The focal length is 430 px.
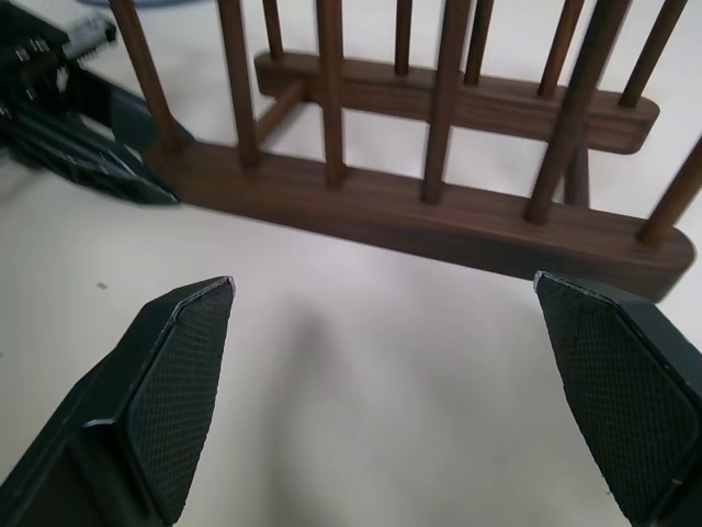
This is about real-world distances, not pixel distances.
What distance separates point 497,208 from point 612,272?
4.3cm

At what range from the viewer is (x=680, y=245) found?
140mm

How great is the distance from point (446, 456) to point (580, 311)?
0.183 feet

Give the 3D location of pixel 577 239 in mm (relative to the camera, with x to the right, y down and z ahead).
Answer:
(78, -8, 144)

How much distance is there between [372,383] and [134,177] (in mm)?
129

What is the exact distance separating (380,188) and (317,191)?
0.025 m

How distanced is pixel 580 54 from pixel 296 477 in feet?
0.456

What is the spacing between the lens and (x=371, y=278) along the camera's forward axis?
0.159m

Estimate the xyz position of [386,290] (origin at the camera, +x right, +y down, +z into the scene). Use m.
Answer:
(0.015, 0.010, 0.155)

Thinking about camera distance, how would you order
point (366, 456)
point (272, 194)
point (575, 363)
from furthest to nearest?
point (272, 194), point (366, 456), point (575, 363)

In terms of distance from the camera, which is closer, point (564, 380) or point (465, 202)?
point (564, 380)

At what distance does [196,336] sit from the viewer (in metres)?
0.080

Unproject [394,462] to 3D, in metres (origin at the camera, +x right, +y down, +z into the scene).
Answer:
(0.013, 0.054, 0.116)

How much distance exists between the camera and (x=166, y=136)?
18.3 cm

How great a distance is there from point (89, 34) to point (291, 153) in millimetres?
104

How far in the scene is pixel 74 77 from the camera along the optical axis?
197 millimetres

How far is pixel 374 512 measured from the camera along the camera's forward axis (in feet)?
0.356

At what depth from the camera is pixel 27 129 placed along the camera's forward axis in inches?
6.89

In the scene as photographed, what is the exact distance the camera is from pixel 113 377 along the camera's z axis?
0.200ft

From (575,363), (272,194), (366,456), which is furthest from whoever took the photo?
(272,194)

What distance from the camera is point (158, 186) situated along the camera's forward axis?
0.183 meters

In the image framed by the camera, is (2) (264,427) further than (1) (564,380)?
Yes

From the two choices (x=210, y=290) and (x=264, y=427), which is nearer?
(x=210, y=290)
